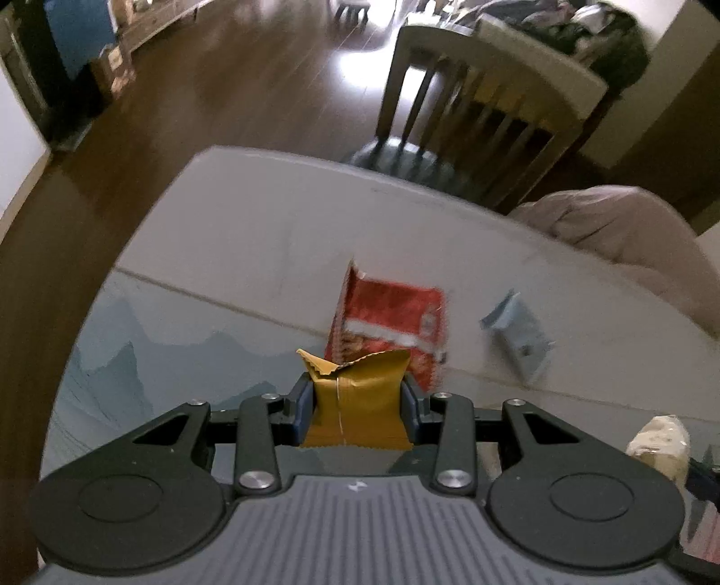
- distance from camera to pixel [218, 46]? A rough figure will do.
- About 161 centimetres
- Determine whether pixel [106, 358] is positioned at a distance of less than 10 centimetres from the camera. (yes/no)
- No
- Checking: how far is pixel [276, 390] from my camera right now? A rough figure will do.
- About 26 centimetres
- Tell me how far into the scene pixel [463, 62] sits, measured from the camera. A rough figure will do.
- About 57 centimetres
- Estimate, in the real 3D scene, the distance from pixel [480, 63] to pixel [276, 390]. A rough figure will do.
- About 73 centimetres
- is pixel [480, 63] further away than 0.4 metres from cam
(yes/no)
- Yes
